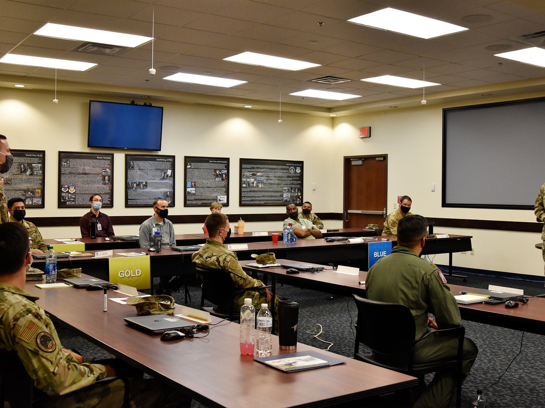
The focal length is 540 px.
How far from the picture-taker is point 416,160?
406 inches

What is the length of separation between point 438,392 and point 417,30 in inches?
161

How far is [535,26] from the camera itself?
5533 mm

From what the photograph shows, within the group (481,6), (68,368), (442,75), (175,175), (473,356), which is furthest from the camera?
(175,175)

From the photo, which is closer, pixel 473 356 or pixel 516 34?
pixel 473 356

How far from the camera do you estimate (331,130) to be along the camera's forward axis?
1206 cm

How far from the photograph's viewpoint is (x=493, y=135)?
9.16 m

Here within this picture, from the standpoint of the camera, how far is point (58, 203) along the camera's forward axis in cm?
897

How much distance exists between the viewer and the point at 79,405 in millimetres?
2133

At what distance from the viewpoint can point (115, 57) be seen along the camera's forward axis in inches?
277

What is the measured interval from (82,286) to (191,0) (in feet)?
8.90

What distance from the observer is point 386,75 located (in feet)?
26.3

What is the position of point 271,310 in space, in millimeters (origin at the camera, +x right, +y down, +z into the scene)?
(-7, 851, 4279)

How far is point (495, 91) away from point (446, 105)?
4.06 feet

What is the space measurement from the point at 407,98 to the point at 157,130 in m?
4.58

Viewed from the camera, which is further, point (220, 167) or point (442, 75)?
point (220, 167)

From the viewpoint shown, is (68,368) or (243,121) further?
(243,121)

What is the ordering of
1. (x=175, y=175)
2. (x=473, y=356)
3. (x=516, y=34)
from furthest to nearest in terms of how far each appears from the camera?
(x=175, y=175)
(x=516, y=34)
(x=473, y=356)

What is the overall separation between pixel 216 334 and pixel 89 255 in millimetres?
3131

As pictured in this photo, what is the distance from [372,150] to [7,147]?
8.61 m

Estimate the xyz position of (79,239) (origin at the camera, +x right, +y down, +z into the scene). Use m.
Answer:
(-2.50, 0.47, 7.02)

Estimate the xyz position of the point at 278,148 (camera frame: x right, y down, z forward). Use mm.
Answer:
(117, -1168, 11289)

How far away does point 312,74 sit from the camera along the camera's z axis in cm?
802
